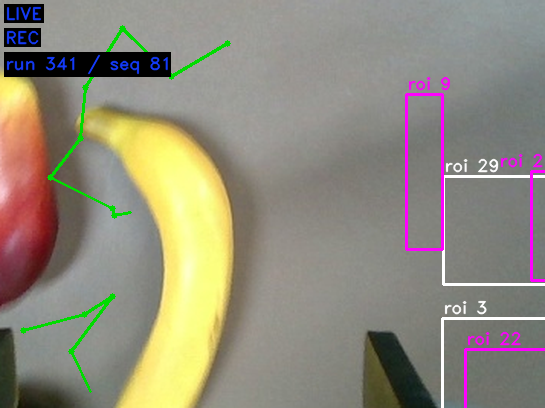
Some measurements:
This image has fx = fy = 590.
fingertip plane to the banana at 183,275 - 12.0cm
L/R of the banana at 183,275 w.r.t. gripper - left
